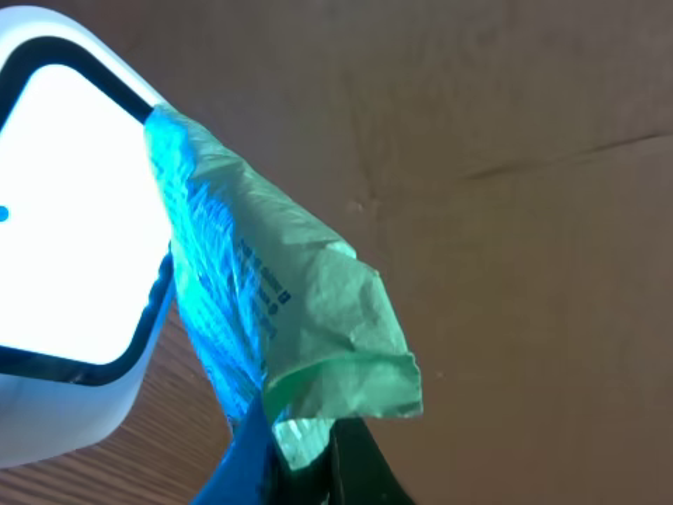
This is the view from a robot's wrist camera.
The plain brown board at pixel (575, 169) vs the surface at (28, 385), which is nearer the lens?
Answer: the surface at (28, 385)
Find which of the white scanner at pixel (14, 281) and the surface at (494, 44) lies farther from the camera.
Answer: the surface at (494, 44)
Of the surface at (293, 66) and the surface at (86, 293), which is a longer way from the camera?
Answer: the surface at (293, 66)
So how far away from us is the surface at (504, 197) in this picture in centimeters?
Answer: about 23.3 centimeters
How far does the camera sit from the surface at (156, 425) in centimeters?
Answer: about 22.4 centimeters
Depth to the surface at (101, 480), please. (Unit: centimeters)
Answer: about 19.2 centimeters
